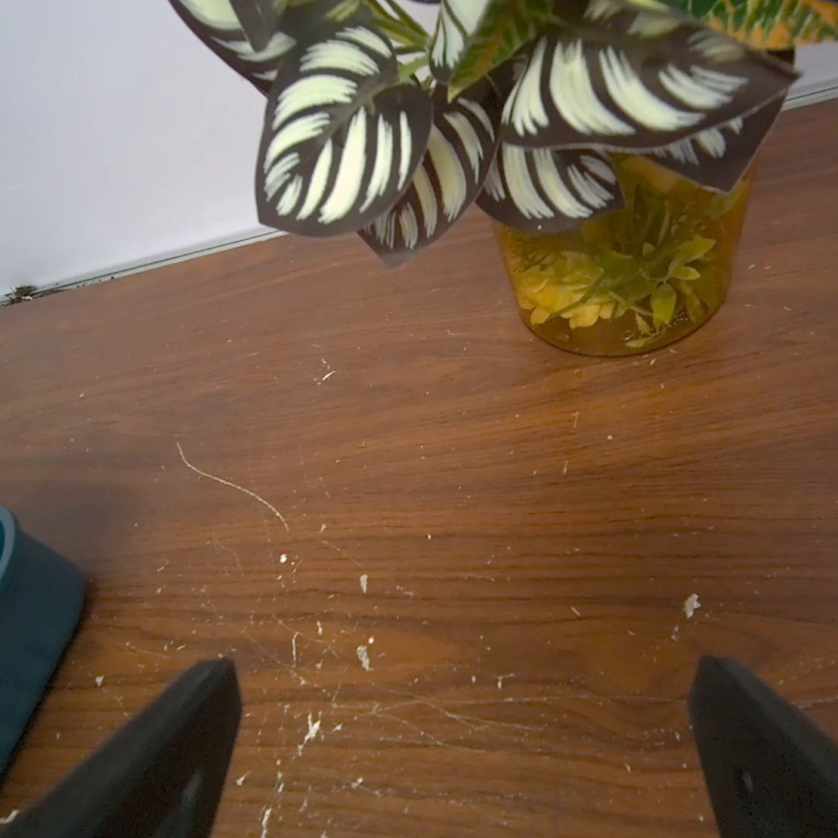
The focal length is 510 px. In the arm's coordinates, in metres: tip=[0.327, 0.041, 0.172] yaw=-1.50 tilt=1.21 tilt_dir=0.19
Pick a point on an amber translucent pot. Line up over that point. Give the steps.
Amber translucent pot: at (619, 283)
Where the gripper would land: (573, 802)
Error right in the image: about 0.067 m
Error up in the image: about 0.209 m
Image right, in the arm's axes = (cos(yaw), sin(yaw)) = (cos(-1.50), sin(-1.50)) = (0.071, -0.997)
Image up, in the arm's axes = (-sin(yaw), cos(yaw)) = (0.997, 0.071)
Move = error right * image right + error up * image up = 0.067 * (0.071, -0.997) + 0.209 * (0.997, 0.071) = (0.213, -0.052) m
Goal = tip + move = (0.327, 0.041) + (0.213, -0.052) = (0.540, -0.011) m
Distance to move = sqrt(0.213^2 + (-0.052)^2) = 0.219 m
Lined up already (within 0.02 m)? 0.219 >= 0.02, so no
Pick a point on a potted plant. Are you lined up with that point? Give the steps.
Potted plant: at (579, 104)
Where the gripper would land: (573, 802)
Error right in the image: about 0.041 m
Error up in the image: about 0.097 m
Image right, in the arm's axes = (cos(yaw), sin(yaw)) = (cos(-1.50), sin(-1.50)) = (0.071, -0.997)
Image up, in the arm's axes = (-sin(yaw), cos(yaw)) = (0.997, 0.071)
Move = error right * image right + error up * image up = 0.041 * (0.071, -0.997) + 0.097 * (0.997, 0.071) = (0.100, -0.034) m
Goal = tip + move = (0.327, 0.041) + (0.100, -0.034) = (0.427, 0.007) m
Distance to move = sqrt(0.100^2 + (-0.034)^2) = 0.106 m
Lined up (within 0.02 m)? 0.106 >= 0.02, so no
